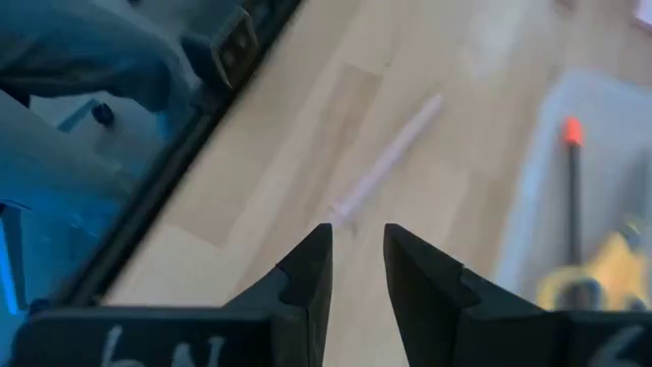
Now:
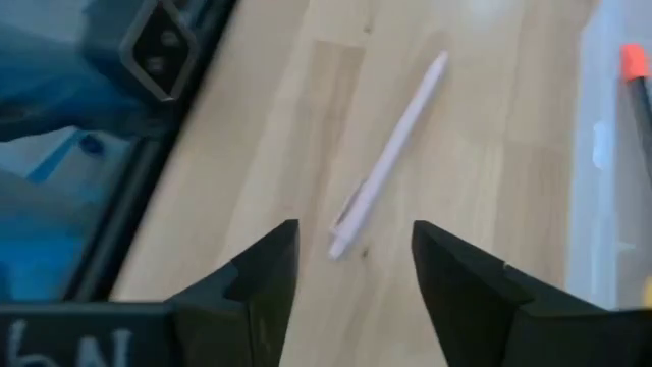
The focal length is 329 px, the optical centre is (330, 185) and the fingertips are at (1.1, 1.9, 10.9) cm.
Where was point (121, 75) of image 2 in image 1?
[201, 62]
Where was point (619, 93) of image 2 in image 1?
[556, 151]
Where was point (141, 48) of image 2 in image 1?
[222, 46]
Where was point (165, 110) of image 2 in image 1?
[221, 94]
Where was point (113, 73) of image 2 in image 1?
[194, 59]
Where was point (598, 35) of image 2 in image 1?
[552, 105]
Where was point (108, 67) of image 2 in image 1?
[193, 54]
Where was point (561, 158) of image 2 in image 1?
[508, 190]
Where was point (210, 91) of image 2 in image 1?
[255, 87]
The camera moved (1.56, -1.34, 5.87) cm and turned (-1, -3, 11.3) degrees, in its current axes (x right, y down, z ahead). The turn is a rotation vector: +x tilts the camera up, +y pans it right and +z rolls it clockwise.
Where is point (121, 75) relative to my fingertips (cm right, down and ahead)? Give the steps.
In image 1: (201, 62)
Lens distortion: small
Corrected for the turn = (201, 62) rotated by (1, 3, -11.3) degrees = (198, 84)
Shift in x = 198 - 121 = 77 px
Pixels from centre = 198 - 330 = -132 px
Depth = (focal length × move right - pixels from centre × move ahead) / shift = (329 × 1.56 - (-132) × 5.87) / 77 = (513.24 - (-774.84)) / 77 = 1288.08 / 77 = 16.7 cm
Right of the camera ≈ -10.7 cm
Down from the camera ≈ -5.7 cm
Offset = (right, down, depth) - fingertips = (-10.7, -5.7, 16.7) - (1.1, 1.9, 10.9) = (-11.8, -7.6, 5.8) cm
Between the fingers? no
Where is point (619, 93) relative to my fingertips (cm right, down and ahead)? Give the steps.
In image 1: (556, 151)
Lens distortion: small
Corrected for the turn = (556, 151) rotated by (1, 3, -11.3) degrees = (571, 97)
Shift in x = 571 - 619 = -48 px
Pixels from centre = 571 - 330 = 241 px
Depth = (focal length × move right - pixels from centre × move ahead) / shift = (329 × 1.56 - 241 × 5.87) / (-48) = (513.24 - 1414.67) / (-48) = -901.43 / (-48) = 18.8 cm
Right of the camera ≈ 16.8 cm
Down from the camera ≈ -5.3 cm
Offset = (right, down, depth) - fingertips = (16.8, -5.3, 18.8) - (1.1, 1.9, 10.9) = (15.7, -7.2, 7.9) cm
Between the fingers? no
